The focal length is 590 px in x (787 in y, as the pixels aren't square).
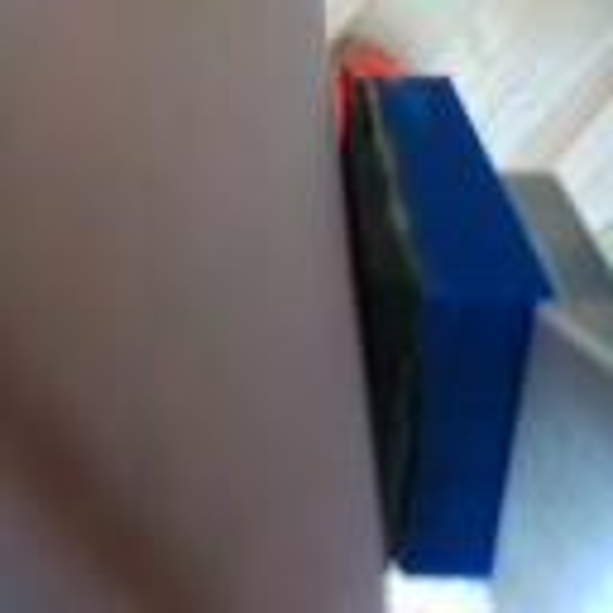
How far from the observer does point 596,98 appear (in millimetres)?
576

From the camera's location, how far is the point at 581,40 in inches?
22.17

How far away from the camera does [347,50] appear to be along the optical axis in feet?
1.93

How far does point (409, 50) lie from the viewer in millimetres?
583

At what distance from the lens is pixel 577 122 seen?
582mm

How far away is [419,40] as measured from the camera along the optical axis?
0.58 metres

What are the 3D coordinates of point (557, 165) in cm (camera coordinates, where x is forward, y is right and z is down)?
(59.6, 25.0, -10.5)

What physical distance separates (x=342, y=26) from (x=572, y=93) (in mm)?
227

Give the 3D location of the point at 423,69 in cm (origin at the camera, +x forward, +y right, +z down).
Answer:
(58.6, 11.5, -17.4)

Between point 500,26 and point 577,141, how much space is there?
0.378 feet

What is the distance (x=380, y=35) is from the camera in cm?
58.3

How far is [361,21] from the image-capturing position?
1.905ft
